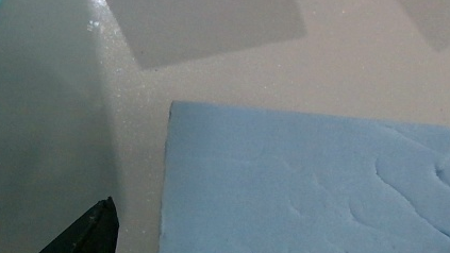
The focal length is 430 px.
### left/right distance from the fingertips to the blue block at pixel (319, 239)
0.5 cm to the right.

